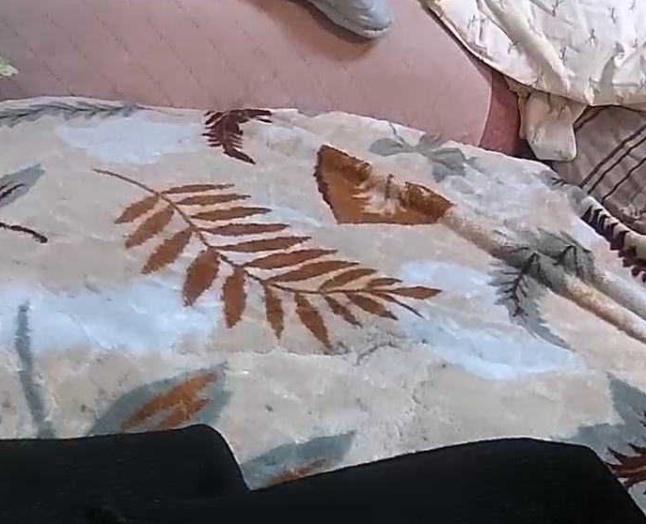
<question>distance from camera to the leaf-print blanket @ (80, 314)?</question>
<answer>about 17.7 cm</answer>
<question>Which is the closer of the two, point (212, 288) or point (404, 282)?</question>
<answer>point (212, 288)</answer>
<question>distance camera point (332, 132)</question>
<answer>about 52.9 cm</answer>
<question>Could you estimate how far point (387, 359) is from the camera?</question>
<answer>about 22.7 cm</answer>
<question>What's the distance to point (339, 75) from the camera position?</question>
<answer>about 61.3 cm</answer>
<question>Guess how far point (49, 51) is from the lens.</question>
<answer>about 47.8 cm</answer>
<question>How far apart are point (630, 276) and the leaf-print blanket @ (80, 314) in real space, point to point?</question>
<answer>about 44.3 cm</answer>
